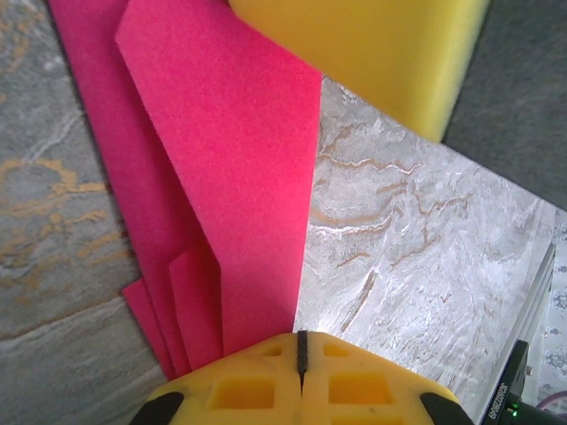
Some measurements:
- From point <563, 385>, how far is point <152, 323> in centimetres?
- I get 78.1 cm.
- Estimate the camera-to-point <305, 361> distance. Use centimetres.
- Approximately 7.2 cm.
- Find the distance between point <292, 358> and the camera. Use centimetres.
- Estimated at 7.4 cm.
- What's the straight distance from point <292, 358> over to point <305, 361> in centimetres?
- Best guess: 0.3 cm.
